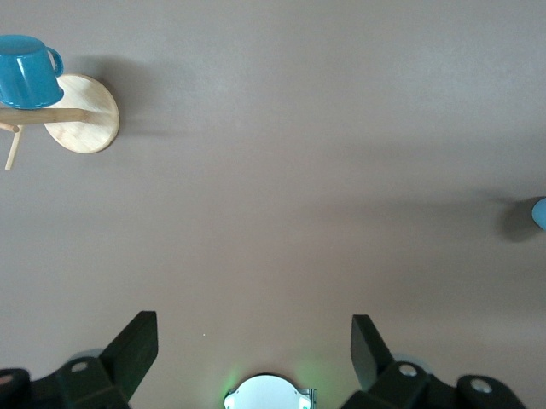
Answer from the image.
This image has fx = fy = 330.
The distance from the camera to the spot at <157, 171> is 59.6 cm.
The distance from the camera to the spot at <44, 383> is 10.7 cm.
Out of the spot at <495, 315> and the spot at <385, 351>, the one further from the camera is the spot at <495, 315>.
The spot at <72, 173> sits 60.2 cm from the camera.
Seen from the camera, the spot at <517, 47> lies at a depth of 52.0 cm.
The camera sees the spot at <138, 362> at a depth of 13.3 cm.
